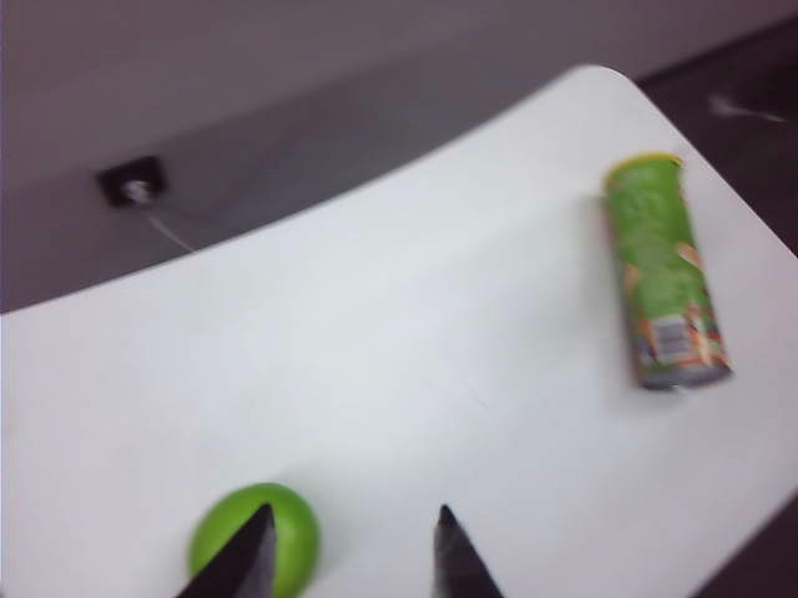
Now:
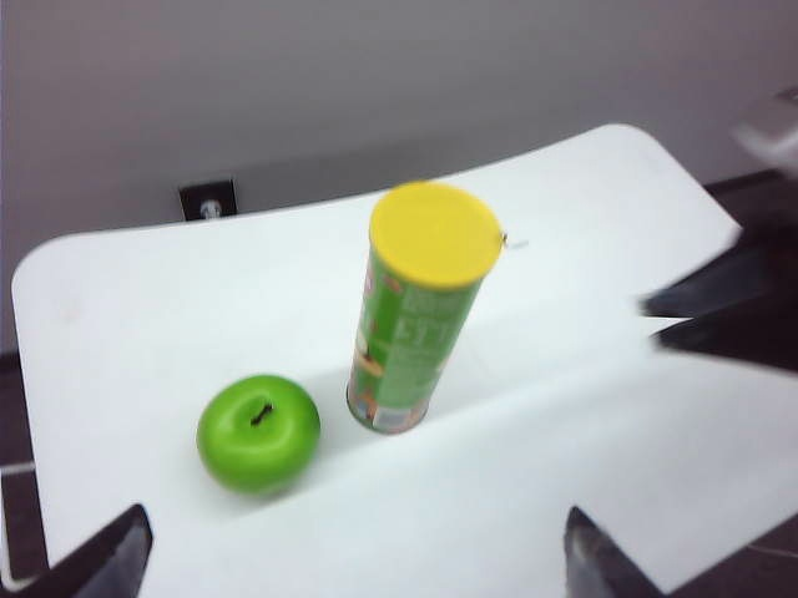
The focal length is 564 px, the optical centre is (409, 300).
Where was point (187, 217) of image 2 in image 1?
[112, 203]
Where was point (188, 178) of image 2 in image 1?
[104, 163]
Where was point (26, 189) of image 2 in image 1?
out of view
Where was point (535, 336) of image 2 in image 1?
[530, 355]
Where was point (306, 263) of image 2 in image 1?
[269, 309]
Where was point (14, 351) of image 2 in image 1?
out of view
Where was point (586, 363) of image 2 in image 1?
[585, 376]
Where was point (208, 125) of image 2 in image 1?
[114, 102]
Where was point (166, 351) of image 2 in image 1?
[132, 453]
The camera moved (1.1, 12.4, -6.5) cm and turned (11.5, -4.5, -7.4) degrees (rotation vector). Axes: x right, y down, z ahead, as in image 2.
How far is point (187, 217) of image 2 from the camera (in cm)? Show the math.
Match in image 1: (112, 203)
Lens distortion: small
Corrected for the turn = (112, 203) rotated by (-11.5, 4.5, 7.4) degrees = (178, 286)
Shift in y = 286 - 217 = 69 px
Pixels from centre = 286 - 300 = -14 px
Depth = (focal length · move down - pixels from centre · move ahead) / shift = (564 · 12.4 - (-14) · (-6.5)) / 69 = (6993.6 - 91) / 69 = 6902.6 / 69 = 100.0 cm
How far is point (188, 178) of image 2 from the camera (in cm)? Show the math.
Match in image 1: (104, 163)
Lens distortion: small
Corrected for the turn = (104, 163) rotated by (-11.5, 4.5, 7.4) degrees = (179, 249)
Shift in y = 249 - 178 = 71 px
Pixels from centre = 249 - 300 = -51 px
Depth = (focal length · move down - pixels from centre · move ahead) / shift = (564 · 12.4 - (-51) · (-6.5)) / 71 = (6993.6 - 331.5) / 71 = 6662.1 / 71 = 93.8 cm
